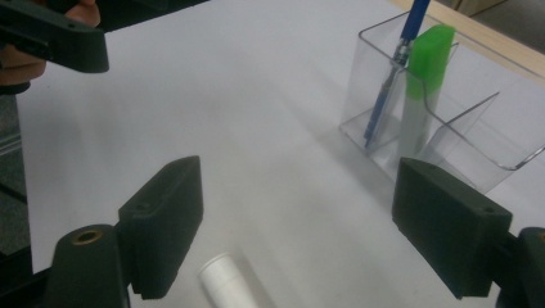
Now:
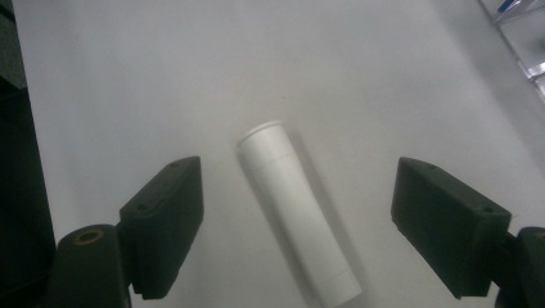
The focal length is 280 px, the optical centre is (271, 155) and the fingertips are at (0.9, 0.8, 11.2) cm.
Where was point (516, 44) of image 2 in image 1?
[381, 164]
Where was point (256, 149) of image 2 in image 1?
[211, 277]
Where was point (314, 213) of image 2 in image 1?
out of view
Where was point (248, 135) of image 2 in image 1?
[205, 267]
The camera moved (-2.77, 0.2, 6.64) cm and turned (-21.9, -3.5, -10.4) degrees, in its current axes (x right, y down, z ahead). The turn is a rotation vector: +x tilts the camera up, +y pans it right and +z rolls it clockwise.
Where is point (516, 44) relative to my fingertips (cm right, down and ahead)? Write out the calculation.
In image 1: (381, 164)
Lens distortion: small
With the camera's turn undone = (381, 164) rotated by (21.9, 3.5, 10.4) degrees = (414, 76)
Parallax in x = 414 - 516 = -102 px
Pixels from centre = 414 - 271 = 143 px
Depth = (focal length * move right - pixels from centre * move ahead) / parallax = (280 * (-2.77) - 143 * 6.64) / (-102) = (-775.6 - 949.52) / (-102) = -1725.12 / (-102) = 16.9 cm
Right of the camera = (x - centre x) * depth / focal length = (516 - 271) * 16.9 / 280 = 14.8 cm
Down from the camera = (y - centre y) * depth / focal length = (44 - 155) * 16.9 / 280 = -6.7 cm
Offset = (right, down, depth) - fingertips = (14.8, -6.7, 16.9) - (0.9, 0.8, 11.2) = (13.9, -7.5, 5.7) cm
If I closed now, would that point be between the fingertips? no
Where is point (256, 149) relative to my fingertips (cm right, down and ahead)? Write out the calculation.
In image 1: (211, 277)
Lens distortion: small
With the camera's turn undone = (211, 277) rotated by (21.9, 3.5, 10.4) degrees = (223, 153)
Parallax in x = 223 - 256 = -33 px
Pixels from centre = 223 - 271 = -48 px
Depth = (focal length * move right - pixels from centre * move ahead) / parallax = (280 * (-2.77) - (-48) * 6.64) / (-33) = (-775.6 - (-318.72)) / (-33) = -456.88 / (-33) = 13.8 cm
Right of the camera = (x - centre x) * depth / focal length = (256 - 271) * 13.8 / 280 = -0.7 cm
Down from the camera = (y - centre y) * depth / focal length = (149 - 155) * 13.8 / 280 = -0.3 cm
Offset = (right, down, depth) - fingertips = (-0.7, -0.3, 13.8) - (0.9, 0.8, 11.2) = (-1.6, -1.1, 2.6) cm
If I closed now, would that point be between the fingertips? no
